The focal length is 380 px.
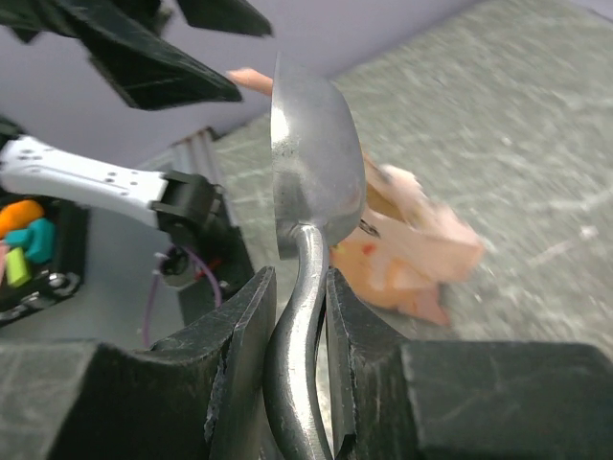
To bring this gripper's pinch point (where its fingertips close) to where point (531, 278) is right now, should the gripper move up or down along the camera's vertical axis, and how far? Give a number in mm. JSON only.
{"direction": "down", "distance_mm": 43}

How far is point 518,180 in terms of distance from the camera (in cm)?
53.0

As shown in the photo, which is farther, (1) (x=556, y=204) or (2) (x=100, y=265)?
(2) (x=100, y=265)

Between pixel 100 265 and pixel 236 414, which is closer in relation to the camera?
pixel 236 414

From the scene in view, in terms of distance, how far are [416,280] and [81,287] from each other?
0.582 m

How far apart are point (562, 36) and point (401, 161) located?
0.372m

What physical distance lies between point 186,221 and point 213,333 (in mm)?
442

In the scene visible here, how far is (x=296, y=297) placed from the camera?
0.128 m

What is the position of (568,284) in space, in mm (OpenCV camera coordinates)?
(302, 67, 442)

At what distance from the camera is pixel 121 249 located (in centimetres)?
67.8

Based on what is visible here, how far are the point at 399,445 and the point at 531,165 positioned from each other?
59.5 centimetres

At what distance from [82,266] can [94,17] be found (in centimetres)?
56.9

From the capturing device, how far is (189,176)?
1.705 ft

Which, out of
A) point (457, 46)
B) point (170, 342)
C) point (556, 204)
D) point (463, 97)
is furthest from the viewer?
point (457, 46)

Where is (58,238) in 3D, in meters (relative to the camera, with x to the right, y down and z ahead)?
(-0.444, 0.018, 0.649)

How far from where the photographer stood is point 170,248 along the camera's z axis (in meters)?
0.639

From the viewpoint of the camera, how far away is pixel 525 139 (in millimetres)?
563

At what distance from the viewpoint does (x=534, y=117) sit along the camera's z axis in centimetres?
57.9

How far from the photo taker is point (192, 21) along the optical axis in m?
0.298

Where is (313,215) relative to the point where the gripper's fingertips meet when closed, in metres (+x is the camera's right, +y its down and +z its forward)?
(0.005, -0.024, 0.002)

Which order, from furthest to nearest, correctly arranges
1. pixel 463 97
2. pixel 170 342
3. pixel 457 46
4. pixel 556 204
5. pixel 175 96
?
1. pixel 457 46
2. pixel 463 97
3. pixel 556 204
4. pixel 175 96
5. pixel 170 342

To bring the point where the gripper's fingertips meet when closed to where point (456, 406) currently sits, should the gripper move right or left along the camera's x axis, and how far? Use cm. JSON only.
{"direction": "right", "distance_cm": 1.7}

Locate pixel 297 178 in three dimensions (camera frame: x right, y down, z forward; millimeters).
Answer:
(-6, -19, 147)

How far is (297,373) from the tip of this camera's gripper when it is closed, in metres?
0.047

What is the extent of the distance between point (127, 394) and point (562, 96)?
2.355ft

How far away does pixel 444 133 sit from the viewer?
0.613 metres

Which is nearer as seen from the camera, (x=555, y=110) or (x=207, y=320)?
(x=207, y=320)
